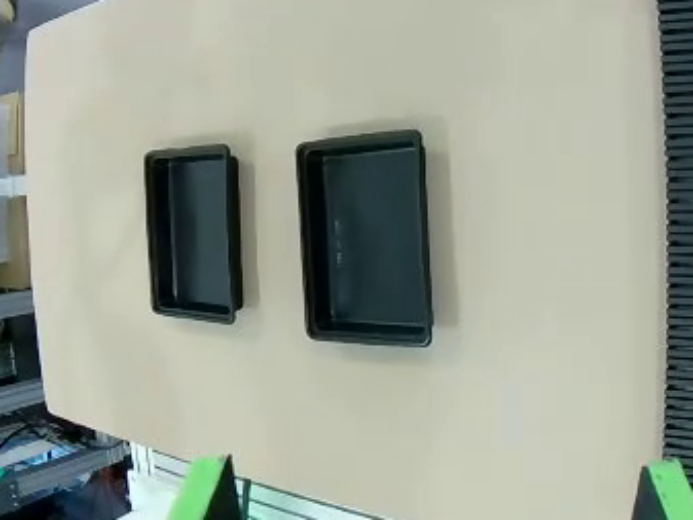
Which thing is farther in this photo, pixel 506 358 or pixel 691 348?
pixel 506 358

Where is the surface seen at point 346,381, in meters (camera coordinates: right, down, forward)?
(-0.001, 0.122, 0.731)

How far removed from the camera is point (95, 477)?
8.614ft

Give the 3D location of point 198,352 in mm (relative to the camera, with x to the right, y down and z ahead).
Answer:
(-178, 109, 862)

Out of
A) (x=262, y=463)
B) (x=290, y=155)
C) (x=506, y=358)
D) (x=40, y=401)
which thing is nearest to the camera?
(x=506, y=358)

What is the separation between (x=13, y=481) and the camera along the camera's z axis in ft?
6.653

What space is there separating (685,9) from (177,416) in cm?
73.3

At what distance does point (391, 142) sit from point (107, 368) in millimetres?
566

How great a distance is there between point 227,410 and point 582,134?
1.684 feet

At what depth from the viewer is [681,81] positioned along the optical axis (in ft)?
1.608

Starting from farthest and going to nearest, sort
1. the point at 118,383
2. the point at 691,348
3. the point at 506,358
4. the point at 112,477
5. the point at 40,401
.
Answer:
the point at 112,477 > the point at 40,401 > the point at 118,383 > the point at 506,358 > the point at 691,348

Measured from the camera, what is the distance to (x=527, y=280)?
605mm

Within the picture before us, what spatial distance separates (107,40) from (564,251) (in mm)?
661

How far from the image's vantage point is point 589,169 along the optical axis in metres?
0.562

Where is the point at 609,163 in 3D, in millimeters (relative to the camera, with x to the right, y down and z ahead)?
(207, -77, 551)

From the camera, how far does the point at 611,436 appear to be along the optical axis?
57.2 centimetres

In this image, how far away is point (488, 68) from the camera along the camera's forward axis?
605mm

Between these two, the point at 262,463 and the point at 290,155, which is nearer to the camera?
the point at 290,155

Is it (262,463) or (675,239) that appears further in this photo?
(262,463)

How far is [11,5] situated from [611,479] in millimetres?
2972

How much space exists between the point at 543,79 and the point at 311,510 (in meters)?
0.672

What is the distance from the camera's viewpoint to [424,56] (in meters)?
0.641

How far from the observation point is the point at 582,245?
1.874 feet
